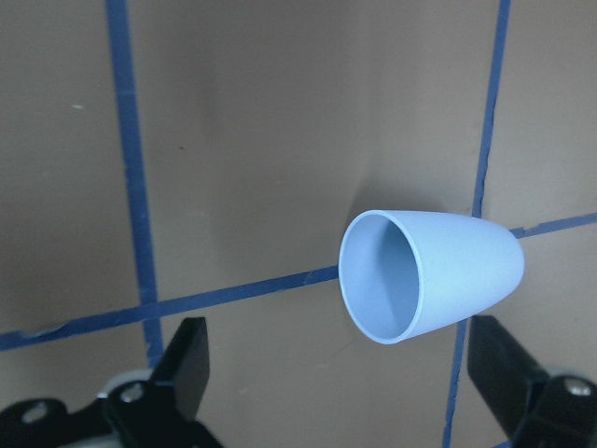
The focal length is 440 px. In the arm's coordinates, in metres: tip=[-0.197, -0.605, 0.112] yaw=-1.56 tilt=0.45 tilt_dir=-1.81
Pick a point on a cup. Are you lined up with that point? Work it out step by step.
Cup: at (403, 291)
Going straight down, the gripper lands at: (246, 233)
Error right in the picture ≈ 0.096 m
Error up in the picture ≈ -0.048 m
Picture right, in the arm's axes = (cos(yaw), sin(yaw)) = (cos(-1.56), sin(-1.56)) = (0.011, -1.000)
Picture up, in the arm's axes = (-sin(yaw), cos(yaw)) = (1.000, 0.011)
Move = error right * picture right + error up * picture up = 0.096 * (0.011, -1.000) + (-0.048) * (1.000, 0.011) = (-0.047, -0.097) m
New position = tip + move = (-0.197, -0.605) + (-0.047, -0.097) = (-0.244, -0.702) m
Length of the move = sqrt((-0.047)^2 + (-0.097)^2) = 0.108 m
Lined up (within 0.02 m)? 0.108 >= 0.02, so no
